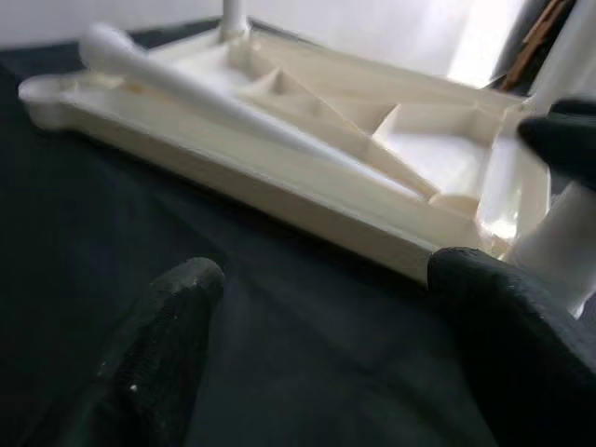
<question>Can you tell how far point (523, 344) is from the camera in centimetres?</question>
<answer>6.5 cm</answer>
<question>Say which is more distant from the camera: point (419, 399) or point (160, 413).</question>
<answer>Point (419, 399)</answer>
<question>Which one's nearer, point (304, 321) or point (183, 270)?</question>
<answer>Point (183, 270)</answer>
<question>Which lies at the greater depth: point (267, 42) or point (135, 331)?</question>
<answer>Point (267, 42)</answer>
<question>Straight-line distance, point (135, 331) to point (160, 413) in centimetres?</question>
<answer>1.4 cm</answer>
